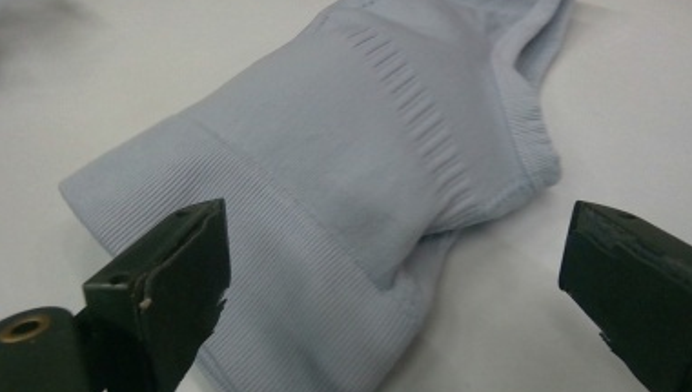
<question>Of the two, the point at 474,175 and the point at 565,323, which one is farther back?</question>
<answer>the point at 474,175</answer>
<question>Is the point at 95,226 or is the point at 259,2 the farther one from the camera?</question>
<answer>the point at 259,2</answer>
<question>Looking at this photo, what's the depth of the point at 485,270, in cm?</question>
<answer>15.6 centimeters</answer>
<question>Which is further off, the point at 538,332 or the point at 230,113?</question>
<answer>the point at 230,113</answer>
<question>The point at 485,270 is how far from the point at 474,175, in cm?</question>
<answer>4.0 centimeters</answer>
